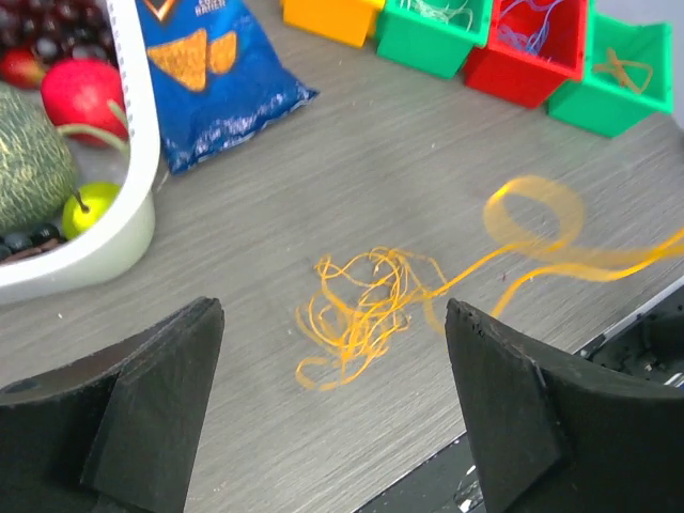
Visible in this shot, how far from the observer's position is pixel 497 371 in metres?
0.102

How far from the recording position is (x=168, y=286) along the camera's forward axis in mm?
404

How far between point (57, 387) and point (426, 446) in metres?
0.401

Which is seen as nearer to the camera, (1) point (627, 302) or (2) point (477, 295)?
(2) point (477, 295)

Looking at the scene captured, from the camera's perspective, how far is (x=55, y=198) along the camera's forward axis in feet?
1.121

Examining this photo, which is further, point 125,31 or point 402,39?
point 402,39

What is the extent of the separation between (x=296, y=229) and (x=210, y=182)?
0.103m

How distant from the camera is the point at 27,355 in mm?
365

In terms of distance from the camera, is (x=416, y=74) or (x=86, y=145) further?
(x=416, y=74)

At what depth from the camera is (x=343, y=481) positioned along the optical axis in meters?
0.389

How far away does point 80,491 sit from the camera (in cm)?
7.0

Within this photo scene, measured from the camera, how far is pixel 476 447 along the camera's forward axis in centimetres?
11.8

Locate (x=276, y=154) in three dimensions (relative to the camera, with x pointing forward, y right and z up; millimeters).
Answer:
(463, -74, 115)

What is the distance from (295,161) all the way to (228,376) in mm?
236

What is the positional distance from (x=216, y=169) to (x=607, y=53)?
566mm

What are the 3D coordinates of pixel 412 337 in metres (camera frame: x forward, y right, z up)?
(0.439, 0.072, -0.082)

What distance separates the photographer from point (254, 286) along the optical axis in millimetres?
420
